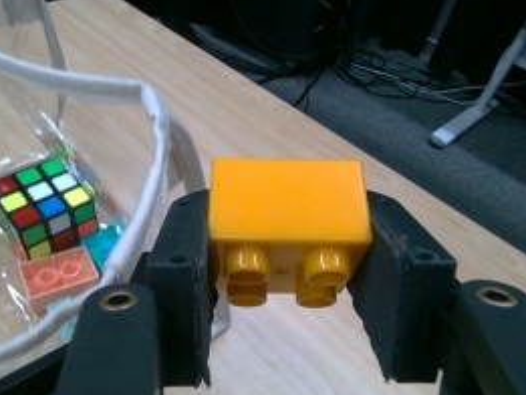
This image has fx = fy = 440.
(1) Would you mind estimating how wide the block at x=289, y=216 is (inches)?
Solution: 1.2 inches.
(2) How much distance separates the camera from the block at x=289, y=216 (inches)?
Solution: 3.2 inches.
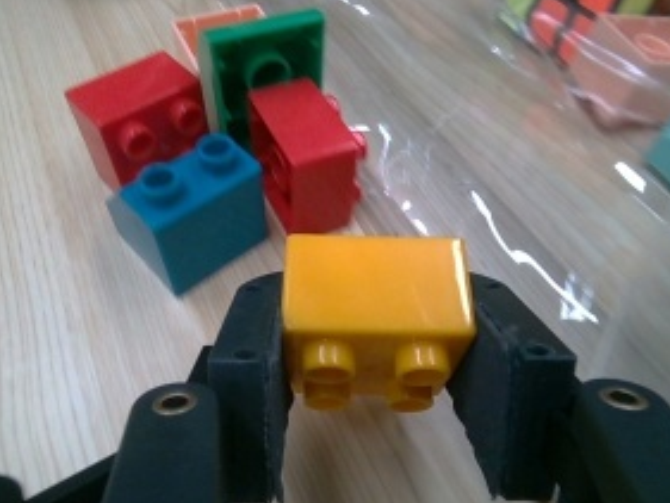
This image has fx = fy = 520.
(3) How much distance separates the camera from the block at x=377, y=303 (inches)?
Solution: 3.1 inches.
